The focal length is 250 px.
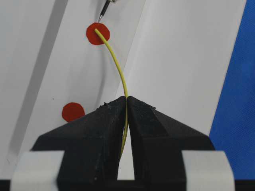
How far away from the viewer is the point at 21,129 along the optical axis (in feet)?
0.645

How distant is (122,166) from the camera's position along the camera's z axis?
0.210 meters

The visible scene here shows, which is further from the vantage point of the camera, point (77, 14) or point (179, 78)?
point (179, 78)

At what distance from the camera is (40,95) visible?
0.591ft

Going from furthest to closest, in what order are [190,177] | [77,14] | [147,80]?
[147,80] → [77,14] → [190,177]

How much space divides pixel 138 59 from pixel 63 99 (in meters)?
0.070

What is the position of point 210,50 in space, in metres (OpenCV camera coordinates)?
(0.075, -0.037, 0.217)

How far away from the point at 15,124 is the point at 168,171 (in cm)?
16.2

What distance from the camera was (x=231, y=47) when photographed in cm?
22.1

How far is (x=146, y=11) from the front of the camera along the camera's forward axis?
21.0 cm

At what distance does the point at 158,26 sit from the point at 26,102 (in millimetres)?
123

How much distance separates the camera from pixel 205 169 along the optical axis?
65mm

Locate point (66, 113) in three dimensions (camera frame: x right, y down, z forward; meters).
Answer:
(-0.041, 0.014, 0.183)

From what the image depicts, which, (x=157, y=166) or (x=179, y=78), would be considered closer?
(x=157, y=166)

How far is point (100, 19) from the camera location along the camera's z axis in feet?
0.588

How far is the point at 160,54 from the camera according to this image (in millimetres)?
212

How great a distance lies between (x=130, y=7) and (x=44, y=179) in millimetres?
148

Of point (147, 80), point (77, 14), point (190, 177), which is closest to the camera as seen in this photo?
point (190, 177)

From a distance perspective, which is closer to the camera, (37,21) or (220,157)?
(220,157)

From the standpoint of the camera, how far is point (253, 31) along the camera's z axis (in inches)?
8.85

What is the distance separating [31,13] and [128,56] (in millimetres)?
82

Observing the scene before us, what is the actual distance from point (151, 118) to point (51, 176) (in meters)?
0.055

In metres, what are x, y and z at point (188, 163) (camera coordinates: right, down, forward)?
(0.017, 0.018, 0.067)
